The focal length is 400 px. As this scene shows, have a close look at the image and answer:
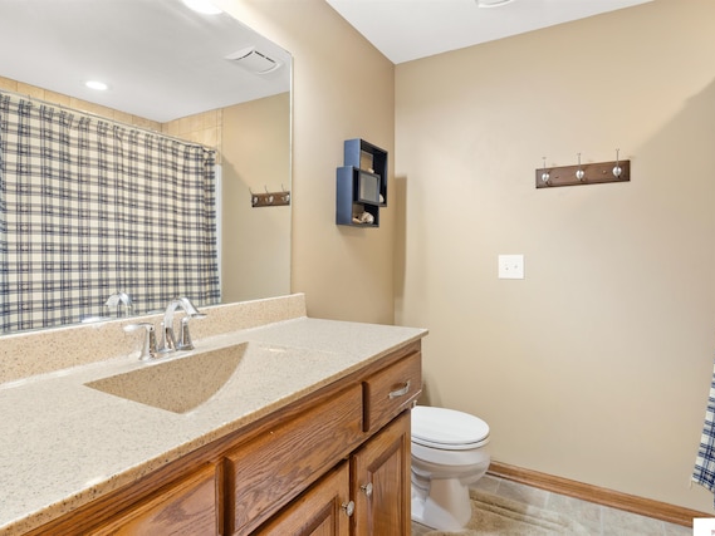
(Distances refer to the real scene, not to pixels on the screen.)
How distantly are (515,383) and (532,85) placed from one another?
1532 mm

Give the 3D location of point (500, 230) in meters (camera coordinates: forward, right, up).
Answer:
(2.13, 0.76, 0.20)

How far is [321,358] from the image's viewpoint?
40.7 inches

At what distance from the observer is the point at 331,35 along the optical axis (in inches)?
72.9

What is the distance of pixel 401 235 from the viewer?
94.8 inches

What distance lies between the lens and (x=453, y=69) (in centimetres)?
224

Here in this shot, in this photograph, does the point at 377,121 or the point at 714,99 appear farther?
the point at 377,121

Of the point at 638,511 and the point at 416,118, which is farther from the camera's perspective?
the point at 416,118

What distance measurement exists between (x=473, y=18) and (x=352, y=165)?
92 centimetres

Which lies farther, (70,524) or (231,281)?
(231,281)

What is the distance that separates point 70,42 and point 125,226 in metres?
0.46

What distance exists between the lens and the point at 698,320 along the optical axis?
5.66 feet

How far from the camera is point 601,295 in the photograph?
1909mm

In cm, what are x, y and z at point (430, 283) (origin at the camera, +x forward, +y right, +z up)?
(233, 42, -9)

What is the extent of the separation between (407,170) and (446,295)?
776 mm

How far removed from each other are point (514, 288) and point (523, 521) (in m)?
1.07

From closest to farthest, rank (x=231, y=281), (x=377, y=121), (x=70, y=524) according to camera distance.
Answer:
1. (x=70, y=524)
2. (x=231, y=281)
3. (x=377, y=121)

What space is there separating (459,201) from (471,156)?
0.25 meters

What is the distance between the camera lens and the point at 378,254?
226 centimetres

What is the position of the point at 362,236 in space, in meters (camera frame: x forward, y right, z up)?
(2.10, 0.03, 0.16)

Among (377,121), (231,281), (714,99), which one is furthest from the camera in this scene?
(377,121)

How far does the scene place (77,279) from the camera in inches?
39.2

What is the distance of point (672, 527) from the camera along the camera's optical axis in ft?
5.66
